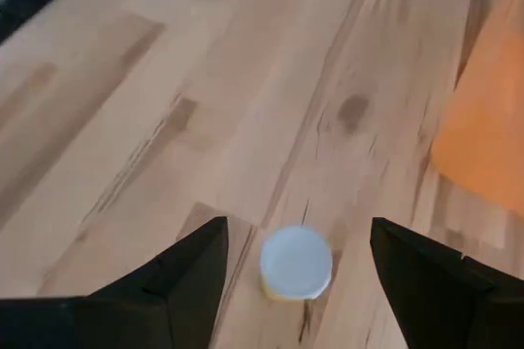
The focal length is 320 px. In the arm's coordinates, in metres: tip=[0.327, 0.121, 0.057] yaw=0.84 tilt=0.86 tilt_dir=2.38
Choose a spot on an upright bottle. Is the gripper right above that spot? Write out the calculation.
Upright bottle: pixel (295, 262)
Spot straight below the gripper: (301, 236)
Gap right in the picture ≈ -0.003 m
Gap up in the picture ≈ -0.009 m
Picture right, in the arm's axes = (cos(yaw), sin(yaw)) = (cos(0.84), sin(0.84)) = (0.667, 0.745)
Picture up, in the arm's axes = (-sin(yaw), cos(yaw)) = (-0.745, 0.667)
Move = gap right × picture right + gap up × picture up = -0.003 × (0.667, 0.745) + (-0.009) × (-0.745, 0.667) = (0.005, -0.008) m
Target = tip + move = (0.327, 0.121) + (0.005, -0.008) = (0.332, 0.113) m
Distance to move = √(0.005² + (-0.008)²) = 0.009 m
Lined up (within 0.02 m)? 0.009 < 0.02, so yes
